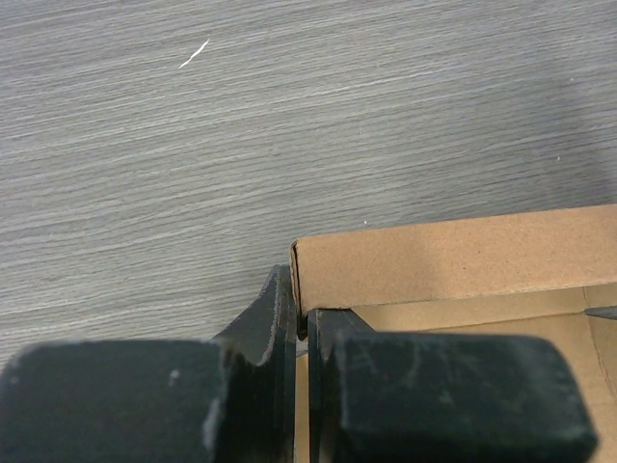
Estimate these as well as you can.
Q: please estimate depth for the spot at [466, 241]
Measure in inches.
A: The depth is 4.1 in.
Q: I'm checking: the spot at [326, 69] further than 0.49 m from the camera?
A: Nope.
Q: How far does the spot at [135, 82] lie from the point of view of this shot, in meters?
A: Its depth is about 0.226 m.
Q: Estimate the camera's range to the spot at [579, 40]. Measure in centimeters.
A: I'd estimate 21.2 cm.
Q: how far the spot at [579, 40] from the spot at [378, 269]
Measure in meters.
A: Just about 0.211 m.
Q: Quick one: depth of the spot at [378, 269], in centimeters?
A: 10.3 cm, roughly.
